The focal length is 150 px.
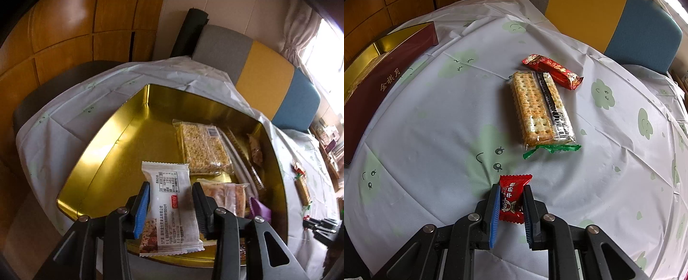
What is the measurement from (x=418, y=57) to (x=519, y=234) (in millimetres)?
289

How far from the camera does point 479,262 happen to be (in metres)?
0.087

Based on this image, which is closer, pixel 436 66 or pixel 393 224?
pixel 393 224

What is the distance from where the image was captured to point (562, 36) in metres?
0.254

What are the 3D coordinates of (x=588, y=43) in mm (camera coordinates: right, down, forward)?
(389, -520, 595)

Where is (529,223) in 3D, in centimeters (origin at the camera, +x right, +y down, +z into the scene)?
(0.8, 4.7, 7.4)

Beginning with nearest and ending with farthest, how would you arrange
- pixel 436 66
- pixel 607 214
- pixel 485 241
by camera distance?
1. pixel 485 241
2. pixel 607 214
3. pixel 436 66

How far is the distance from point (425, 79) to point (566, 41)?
0.878 ft

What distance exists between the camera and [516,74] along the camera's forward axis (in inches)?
6.17

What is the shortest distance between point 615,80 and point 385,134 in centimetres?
36.3

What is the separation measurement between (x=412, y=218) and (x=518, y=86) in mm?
167

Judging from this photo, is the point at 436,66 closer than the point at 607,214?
No

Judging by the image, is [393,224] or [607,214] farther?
[607,214]

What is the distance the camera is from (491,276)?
0.268 feet

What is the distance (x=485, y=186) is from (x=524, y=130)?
5.9 cm

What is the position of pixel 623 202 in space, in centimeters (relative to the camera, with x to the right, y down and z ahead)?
(12.3, 6.7, 12.3)

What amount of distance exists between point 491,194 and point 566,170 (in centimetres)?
7.4

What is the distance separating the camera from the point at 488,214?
7.9 cm

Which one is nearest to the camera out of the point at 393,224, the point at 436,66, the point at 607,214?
the point at 393,224

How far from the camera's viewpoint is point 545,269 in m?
0.088

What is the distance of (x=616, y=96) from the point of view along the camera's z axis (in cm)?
19.3

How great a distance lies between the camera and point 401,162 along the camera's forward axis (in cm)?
11.5

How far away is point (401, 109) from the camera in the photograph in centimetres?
14.0
